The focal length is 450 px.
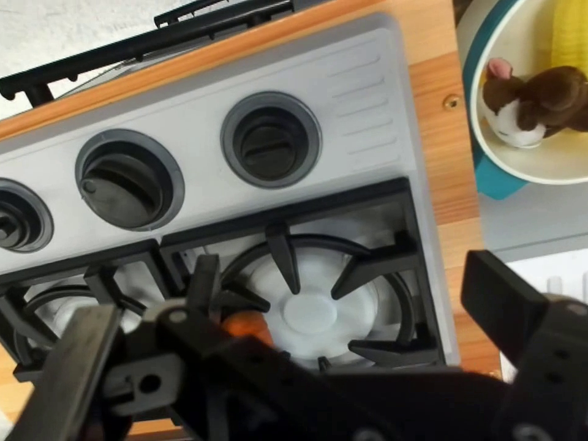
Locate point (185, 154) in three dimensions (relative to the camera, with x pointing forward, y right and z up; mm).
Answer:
(224, -55, 34)

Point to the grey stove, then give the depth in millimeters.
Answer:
[188,165], 227 millimeters

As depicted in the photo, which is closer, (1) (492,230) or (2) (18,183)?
(2) (18,183)

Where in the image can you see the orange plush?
[247,325]

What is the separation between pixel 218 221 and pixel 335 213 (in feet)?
0.209

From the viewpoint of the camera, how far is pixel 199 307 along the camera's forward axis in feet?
0.380

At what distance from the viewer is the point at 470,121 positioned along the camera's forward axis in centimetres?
25.0

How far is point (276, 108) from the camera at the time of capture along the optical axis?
0.207 meters

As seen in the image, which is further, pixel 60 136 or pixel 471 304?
pixel 60 136

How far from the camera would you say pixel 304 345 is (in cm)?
27.6

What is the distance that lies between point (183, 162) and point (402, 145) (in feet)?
0.356

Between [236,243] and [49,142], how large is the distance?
11.0 centimetres

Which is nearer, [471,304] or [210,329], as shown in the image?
[210,329]

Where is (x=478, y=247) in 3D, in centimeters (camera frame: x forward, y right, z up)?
(25.8, 10.2, -1.5)

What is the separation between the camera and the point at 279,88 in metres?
0.206

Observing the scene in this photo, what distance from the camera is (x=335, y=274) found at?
0.811 ft

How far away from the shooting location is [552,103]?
0.839 feet

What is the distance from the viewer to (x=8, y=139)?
0.234 m

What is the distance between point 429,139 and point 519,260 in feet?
0.315
